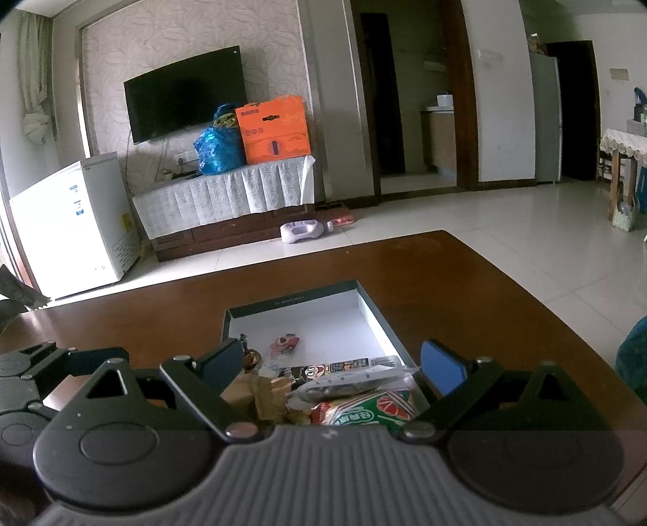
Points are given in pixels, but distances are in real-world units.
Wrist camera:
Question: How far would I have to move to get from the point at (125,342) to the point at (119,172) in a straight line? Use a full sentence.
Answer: The direct distance between the point at (125,342) and the point at (119,172) works out to 2.2 m.

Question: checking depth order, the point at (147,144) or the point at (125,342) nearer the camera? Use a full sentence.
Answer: Of the two, the point at (147,144) and the point at (125,342), the one nearest the camera is the point at (125,342).

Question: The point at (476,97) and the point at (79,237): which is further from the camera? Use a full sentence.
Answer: When the point at (476,97) and the point at (79,237) are compared by camera distance, the farther is the point at (476,97).

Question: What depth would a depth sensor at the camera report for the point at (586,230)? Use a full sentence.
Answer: In camera coordinates, the point at (586,230) has a depth of 1.7 m.

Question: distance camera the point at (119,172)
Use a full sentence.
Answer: The range from the camera to the point at (119,172) is 1.9 m.

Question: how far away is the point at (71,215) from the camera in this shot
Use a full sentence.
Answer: The distance between the lens and the point at (71,215) is 1.5 m.

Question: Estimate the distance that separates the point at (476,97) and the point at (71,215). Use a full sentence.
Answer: The point at (476,97) and the point at (71,215) sit about 3.5 m from each other.

